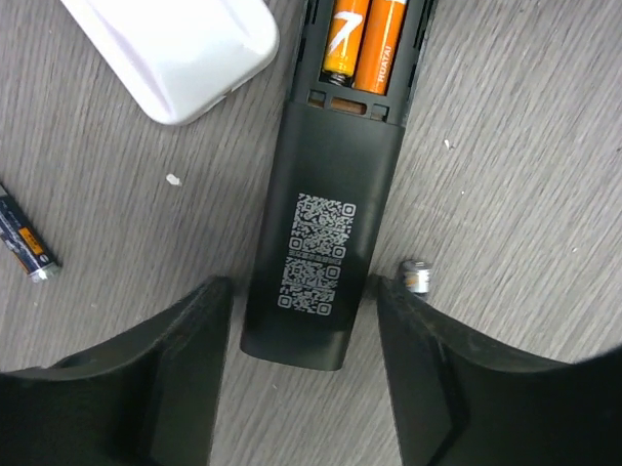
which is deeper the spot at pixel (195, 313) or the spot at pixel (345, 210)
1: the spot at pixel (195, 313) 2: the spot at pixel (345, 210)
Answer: 2
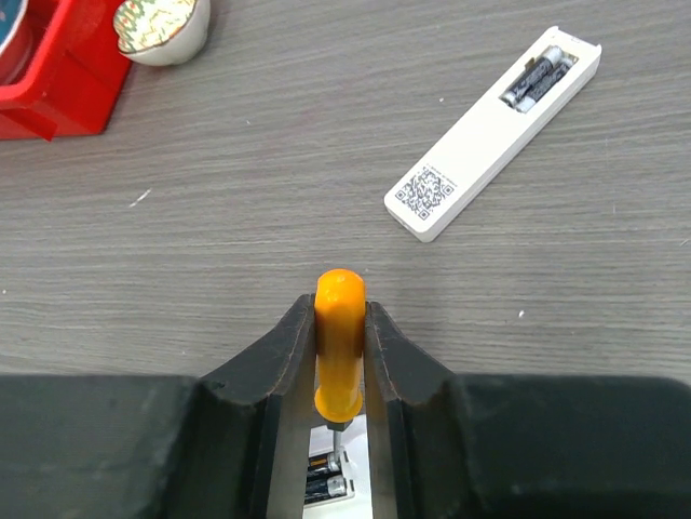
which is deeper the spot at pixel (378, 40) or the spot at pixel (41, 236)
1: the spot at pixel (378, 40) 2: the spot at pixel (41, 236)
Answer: 2
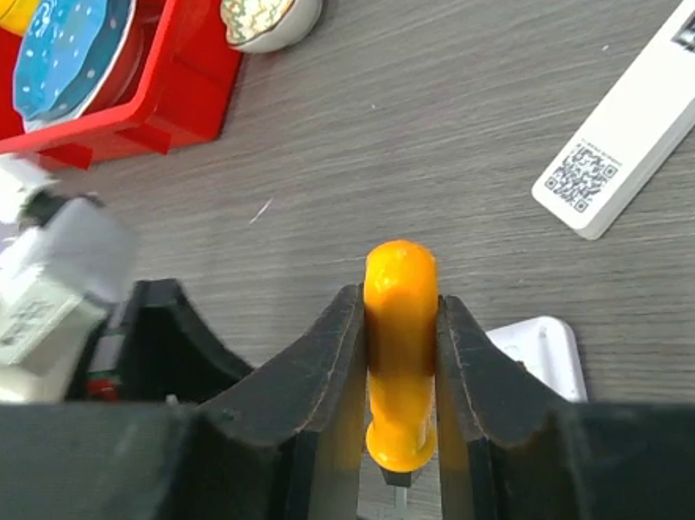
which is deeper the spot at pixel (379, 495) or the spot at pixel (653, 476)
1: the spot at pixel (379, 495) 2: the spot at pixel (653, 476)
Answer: 1
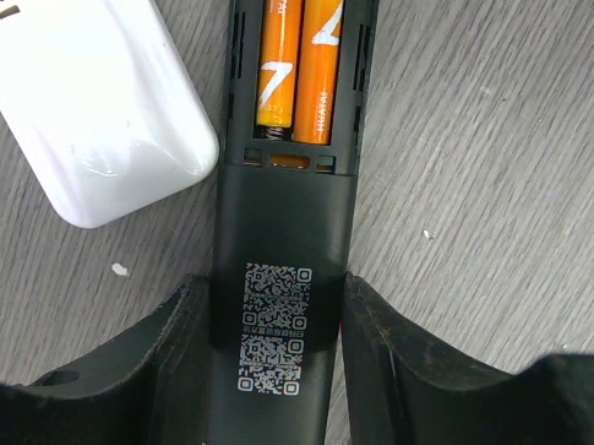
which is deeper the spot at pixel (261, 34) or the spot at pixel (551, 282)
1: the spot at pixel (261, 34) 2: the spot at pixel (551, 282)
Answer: 2
